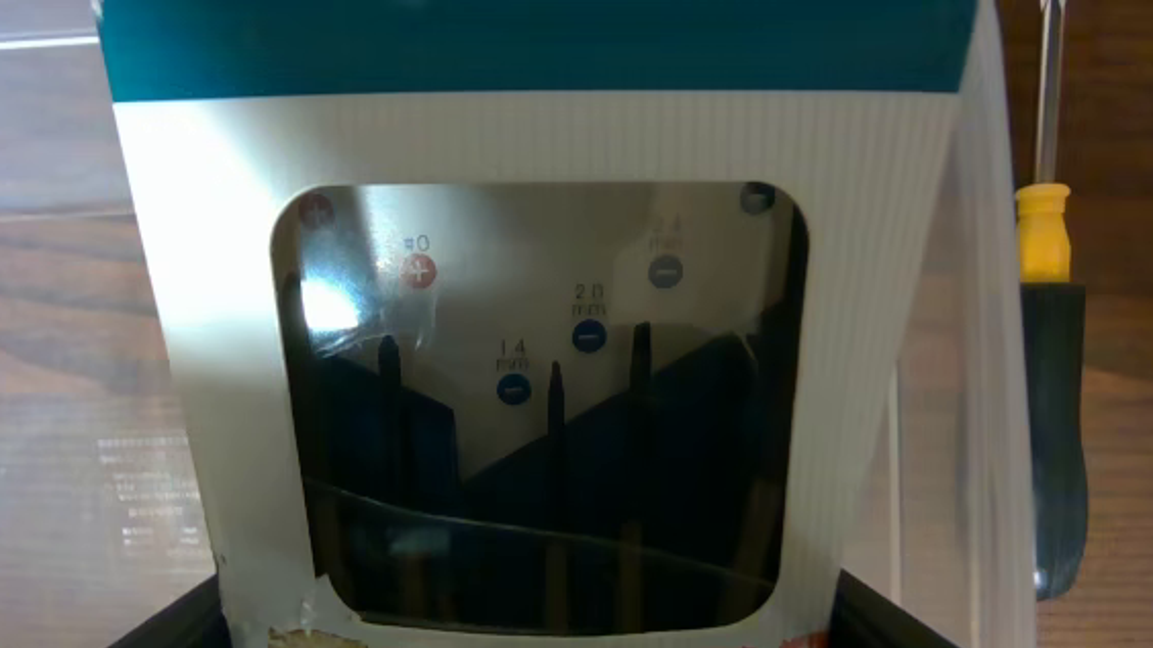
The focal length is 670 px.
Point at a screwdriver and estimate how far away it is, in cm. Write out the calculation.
Position in the image: (1049, 295)
Endpoints: (1040, 72), (1067, 589)
Apparent size = √((1067 - 1040)² + (589 - 72)²) = 518 px
Physical size ≈ 12.8 cm
Depth = focal length × physical size / apparent size = 670 × 12.8 / 518 = 16.6 cm
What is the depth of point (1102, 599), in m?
0.173
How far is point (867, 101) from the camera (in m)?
0.062
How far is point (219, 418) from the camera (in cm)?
7.3
